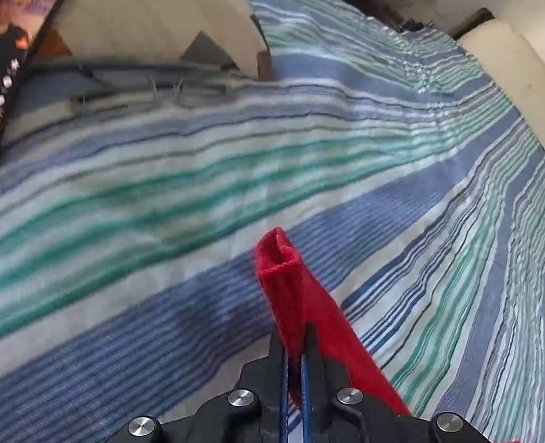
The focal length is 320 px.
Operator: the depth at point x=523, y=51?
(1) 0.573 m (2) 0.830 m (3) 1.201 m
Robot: 3
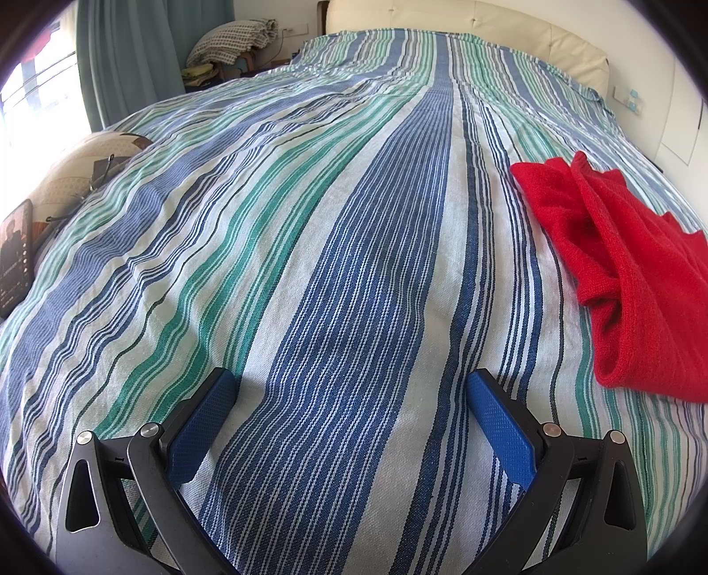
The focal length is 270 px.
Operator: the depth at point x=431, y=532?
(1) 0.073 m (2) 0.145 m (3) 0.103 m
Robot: 1
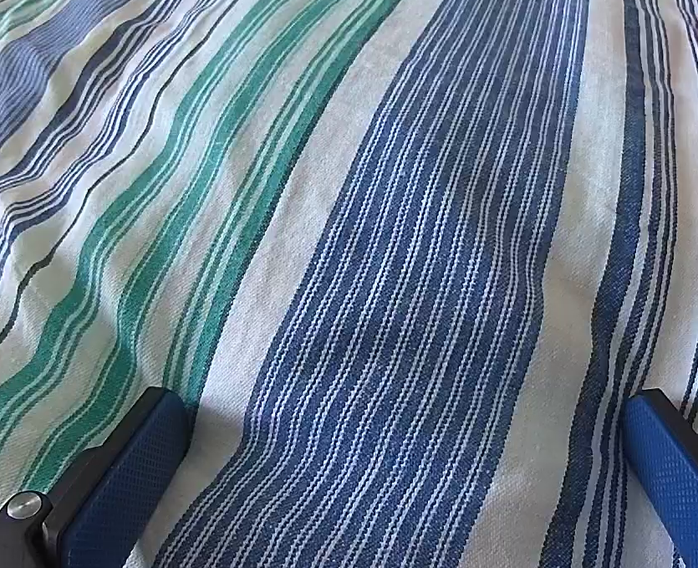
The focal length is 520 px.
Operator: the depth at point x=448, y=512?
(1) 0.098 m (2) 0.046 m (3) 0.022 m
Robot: 1
